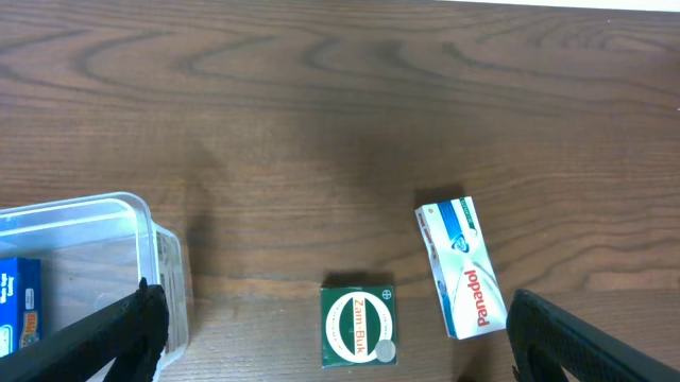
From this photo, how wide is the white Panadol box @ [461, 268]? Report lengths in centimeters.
5.1 centimeters
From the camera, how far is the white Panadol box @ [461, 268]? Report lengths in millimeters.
302 millimeters
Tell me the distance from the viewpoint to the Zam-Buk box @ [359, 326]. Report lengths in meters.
0.286 meters
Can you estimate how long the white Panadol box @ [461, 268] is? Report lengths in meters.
0.118 meters
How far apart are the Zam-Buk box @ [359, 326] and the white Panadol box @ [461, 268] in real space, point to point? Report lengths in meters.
0.102 meters
